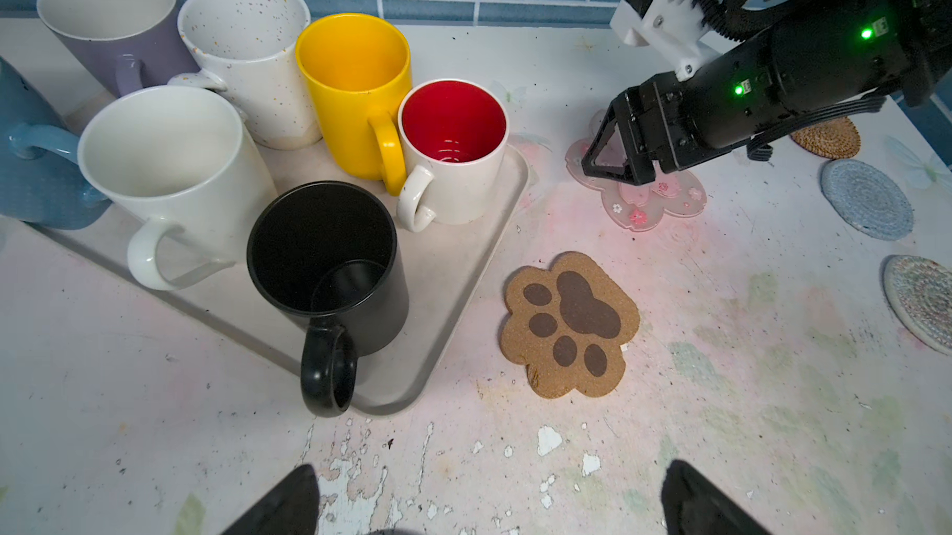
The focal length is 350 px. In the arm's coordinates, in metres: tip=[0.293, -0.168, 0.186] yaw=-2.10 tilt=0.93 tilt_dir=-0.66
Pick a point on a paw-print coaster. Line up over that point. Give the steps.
Paw-print coaster: at (571, 323)
Spot straight below the gripper: (449, 454)
Offset right in the picture ~ 0.101 m
Offset up in the picture ~ 0.094 m
Picture right, in the arm's axes = (cos(yaw), sin(yaw)) = (cos(-2.10), sin(-2.10)) = (-0.505, -0.863)
Picture up, in the arm's axes = (-sin(yaw), cos(yaw)) = (0.863, -0.505)
Move = offset right * picture right + offset up * picture up = 0.101 * (-0.505, -0.863) + 0.094 * (0.863, -0.505) = (0.030, -0.135) m
Goal = tip + move = (0.293, -0.168) + (0.030, -0.135) = (0.323, -0.303) m
Distance to move = sqrt(0.030**2 + (-0.135)**2) = 0.138 m
Lined up already (within 0.02 m)? 0.138 >= 0.02, so no
